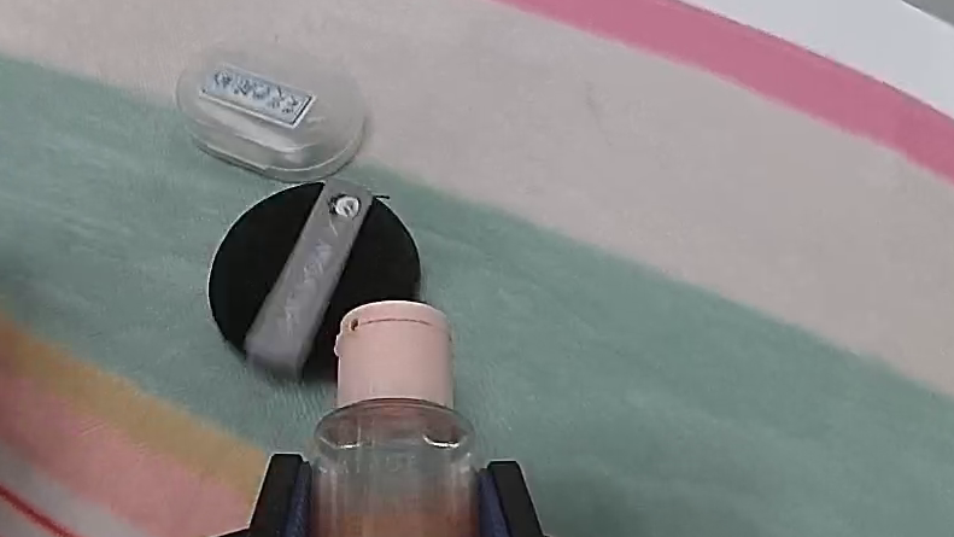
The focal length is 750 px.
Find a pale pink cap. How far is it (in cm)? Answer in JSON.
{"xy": [391, 349], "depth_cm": 12.1}
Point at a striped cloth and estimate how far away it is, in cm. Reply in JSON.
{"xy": [800, 349], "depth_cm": 17.7}
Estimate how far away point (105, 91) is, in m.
0.230
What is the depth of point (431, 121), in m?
0.216
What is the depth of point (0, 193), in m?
0.215
